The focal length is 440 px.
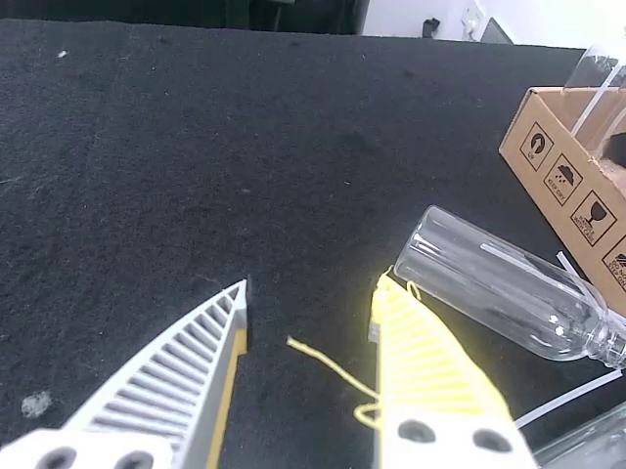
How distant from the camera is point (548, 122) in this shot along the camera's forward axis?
29.4cm

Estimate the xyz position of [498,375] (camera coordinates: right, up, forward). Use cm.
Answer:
(9.6, -7.2, 21.6)

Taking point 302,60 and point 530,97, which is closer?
point 530,97

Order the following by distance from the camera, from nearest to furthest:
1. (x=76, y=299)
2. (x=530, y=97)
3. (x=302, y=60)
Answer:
1. (x=76, y=299)
2. (x=530, y=97)
3. (x=302, y=60)

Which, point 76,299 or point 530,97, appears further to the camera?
point 530,97

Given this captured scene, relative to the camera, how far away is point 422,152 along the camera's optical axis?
1.089ft

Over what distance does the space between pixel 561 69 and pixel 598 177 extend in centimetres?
23.1

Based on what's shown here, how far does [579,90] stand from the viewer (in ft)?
0.93

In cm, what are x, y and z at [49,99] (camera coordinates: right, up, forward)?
(-18.7, 9.6, 33.3)

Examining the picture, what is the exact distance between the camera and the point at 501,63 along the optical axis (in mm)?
432

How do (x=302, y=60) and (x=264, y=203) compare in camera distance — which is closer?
(x=264, y=203)

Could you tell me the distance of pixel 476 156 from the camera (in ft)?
1.09

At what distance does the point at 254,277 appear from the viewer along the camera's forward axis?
0.24 m

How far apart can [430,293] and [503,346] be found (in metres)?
0.04

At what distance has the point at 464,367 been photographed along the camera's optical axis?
96mm

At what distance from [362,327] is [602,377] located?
0.12 m

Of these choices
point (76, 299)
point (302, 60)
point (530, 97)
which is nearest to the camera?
point (76, 299)

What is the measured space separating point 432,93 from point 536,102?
0.10 m

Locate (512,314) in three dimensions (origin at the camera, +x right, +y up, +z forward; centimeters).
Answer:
(10.5, -4.3, 22.0)

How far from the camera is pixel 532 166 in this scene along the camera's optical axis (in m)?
0.31

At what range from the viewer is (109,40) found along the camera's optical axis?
401 millimetres

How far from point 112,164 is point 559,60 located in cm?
43.2

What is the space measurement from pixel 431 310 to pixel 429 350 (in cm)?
14.1
